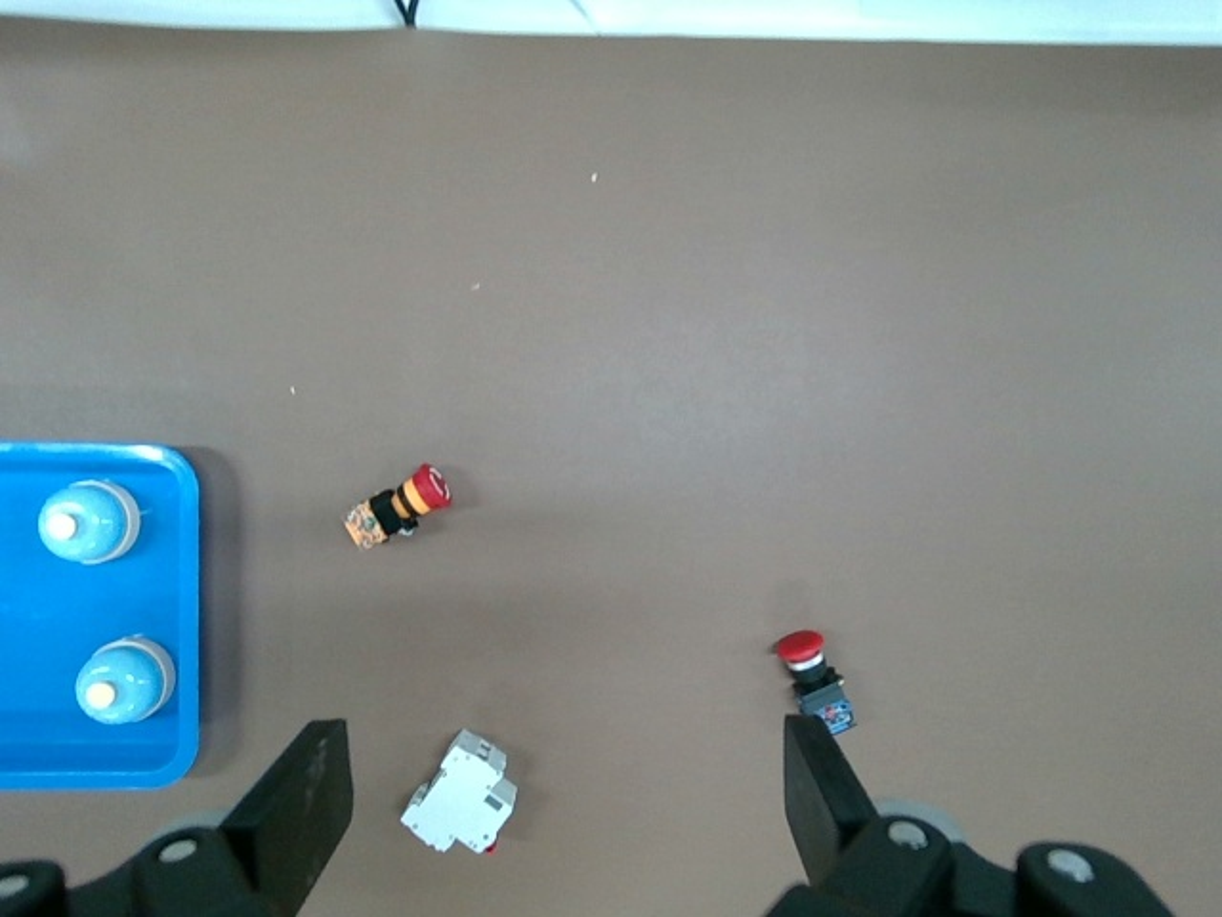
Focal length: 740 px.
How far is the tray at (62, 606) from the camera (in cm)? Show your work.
Actual size ≈ 26.2 cm
Edges: (100, 446), (100, 788)
Size in the image = 788 − 446 = 342 px
Depth = focal length × actual size / size in the image = 740 × 26.2 / 342 = 56.7 cm
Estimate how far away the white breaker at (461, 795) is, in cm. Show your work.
Actual size ≈ 6.3 cm
Edges: (433, 777), (503, 821)
Size in the image = √((503 − 433)² + (821 − 777)²) = 83 px
Depth = focal length × actual size / size in the image = 740 × 6.3 / 83 = 56.2 cm
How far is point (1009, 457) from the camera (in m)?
0.60
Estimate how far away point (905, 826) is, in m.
0.10
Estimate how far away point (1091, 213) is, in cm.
59.6
